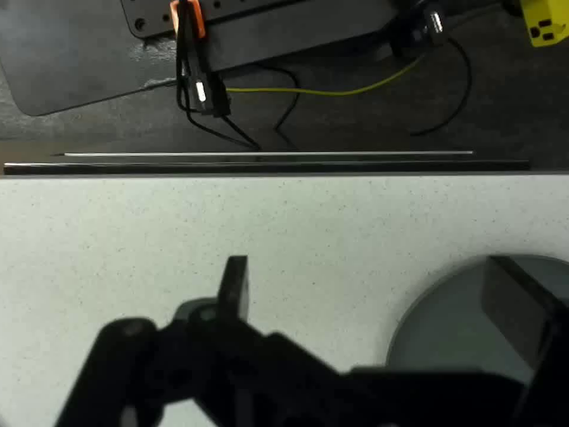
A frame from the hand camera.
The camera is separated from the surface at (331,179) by 0.4 m.
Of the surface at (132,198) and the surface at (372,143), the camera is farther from the surface at (372,143).
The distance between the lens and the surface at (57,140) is 1.3 m.
